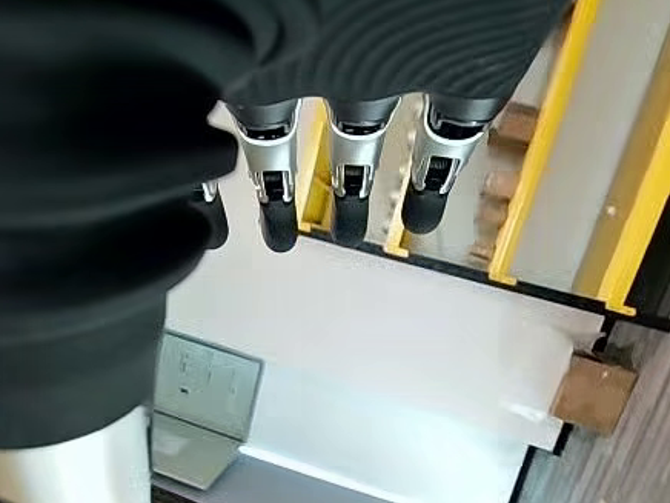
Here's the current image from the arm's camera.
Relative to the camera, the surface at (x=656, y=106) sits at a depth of 1.310 metres.
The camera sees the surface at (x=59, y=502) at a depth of 0.060 metres.
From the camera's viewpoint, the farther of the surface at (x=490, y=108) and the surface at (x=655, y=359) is the surface at (x=655, y=359).
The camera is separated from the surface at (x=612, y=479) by 1.198 metres.
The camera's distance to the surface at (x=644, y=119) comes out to 1.364 metres.
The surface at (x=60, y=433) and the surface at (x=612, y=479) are 1.475 metres apart.
